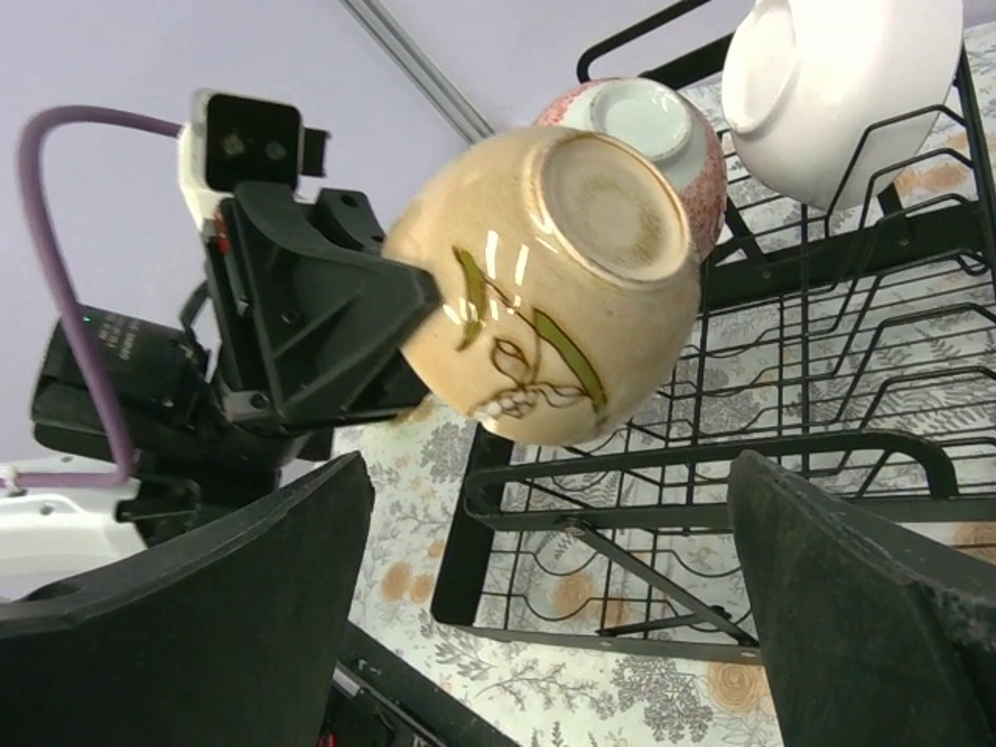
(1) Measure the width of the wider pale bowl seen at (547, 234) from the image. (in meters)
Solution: 0.106 meters
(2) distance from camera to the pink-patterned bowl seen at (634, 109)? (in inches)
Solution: 12.2 inches
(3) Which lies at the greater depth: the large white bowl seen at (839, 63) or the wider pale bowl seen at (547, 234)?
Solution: The large white bowl
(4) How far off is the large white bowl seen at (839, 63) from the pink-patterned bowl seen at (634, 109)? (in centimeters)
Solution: 9.3 centimeters
